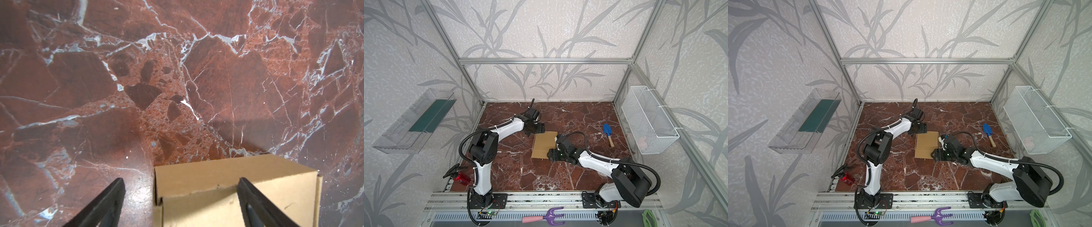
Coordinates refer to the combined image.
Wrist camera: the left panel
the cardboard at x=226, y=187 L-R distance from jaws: 1.4 in right.
